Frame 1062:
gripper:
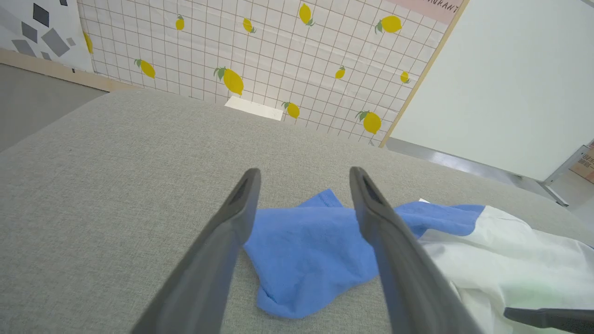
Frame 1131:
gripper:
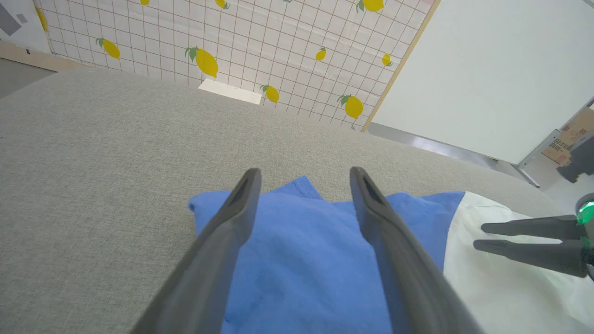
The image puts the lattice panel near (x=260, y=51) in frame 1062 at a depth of 0.80 meters.
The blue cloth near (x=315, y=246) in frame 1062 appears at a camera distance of 0.20 meters.
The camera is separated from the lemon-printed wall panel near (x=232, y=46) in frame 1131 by 0.77 meters.
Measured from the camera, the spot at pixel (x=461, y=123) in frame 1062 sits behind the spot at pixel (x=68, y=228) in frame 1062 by 0.90 meters.
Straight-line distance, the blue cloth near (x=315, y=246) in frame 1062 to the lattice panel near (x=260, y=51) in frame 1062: 0.77 meters.
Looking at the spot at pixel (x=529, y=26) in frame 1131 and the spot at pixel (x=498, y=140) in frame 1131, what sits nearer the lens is the spot at pixel (x=529, y=26) in frame 1131.
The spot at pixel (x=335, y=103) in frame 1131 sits 0.91 meters from the camera.
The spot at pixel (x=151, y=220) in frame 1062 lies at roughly 0.21 meters from the camera.
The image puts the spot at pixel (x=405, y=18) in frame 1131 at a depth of 0.72 meters.
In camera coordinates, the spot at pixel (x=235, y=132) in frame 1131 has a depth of 0.31 meters.
